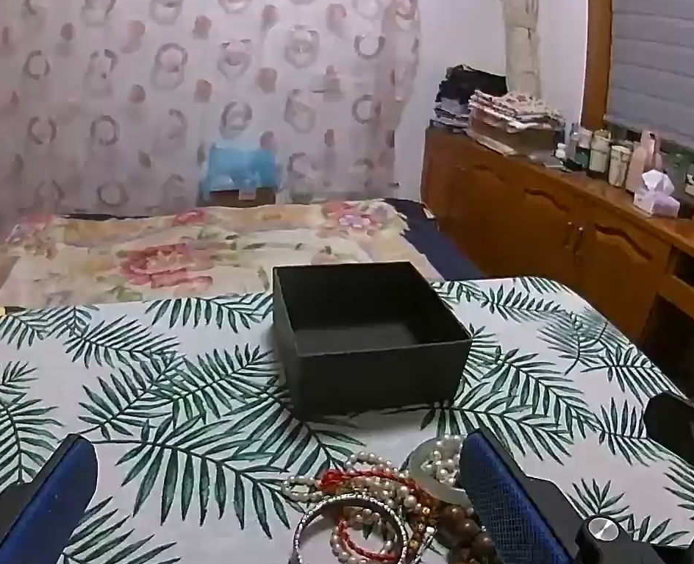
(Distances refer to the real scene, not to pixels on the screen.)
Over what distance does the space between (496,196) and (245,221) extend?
107.6 centimetres

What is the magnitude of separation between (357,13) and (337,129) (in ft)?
1.999

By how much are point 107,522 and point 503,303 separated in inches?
17.16

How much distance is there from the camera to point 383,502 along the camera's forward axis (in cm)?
24.5

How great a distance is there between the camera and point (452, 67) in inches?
86.86

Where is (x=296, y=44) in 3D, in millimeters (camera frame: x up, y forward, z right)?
(1139, 1946, -204)

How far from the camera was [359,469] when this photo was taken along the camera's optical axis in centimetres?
27.4

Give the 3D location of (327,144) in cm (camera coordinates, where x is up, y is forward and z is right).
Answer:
(68.6, 219.0, -8.4)

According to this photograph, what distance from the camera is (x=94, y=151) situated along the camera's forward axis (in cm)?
183.1

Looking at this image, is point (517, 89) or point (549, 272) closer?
point (549, 272)

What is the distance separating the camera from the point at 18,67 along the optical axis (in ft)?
4.957

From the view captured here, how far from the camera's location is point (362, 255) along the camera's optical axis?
130.1cm

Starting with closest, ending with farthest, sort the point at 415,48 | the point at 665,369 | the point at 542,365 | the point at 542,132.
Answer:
the point at 542,365, the point at 665,369, the point at 542,132, the point at 415,48

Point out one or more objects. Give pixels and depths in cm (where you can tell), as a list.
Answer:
- leaf-print tabletop (134, 397): 30.3 cm
- empty black box (370, 338)

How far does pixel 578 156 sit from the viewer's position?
5.593ft

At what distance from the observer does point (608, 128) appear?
1.734 metres

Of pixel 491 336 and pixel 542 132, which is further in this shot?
pixel 542 132

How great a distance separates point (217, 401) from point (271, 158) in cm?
195.4
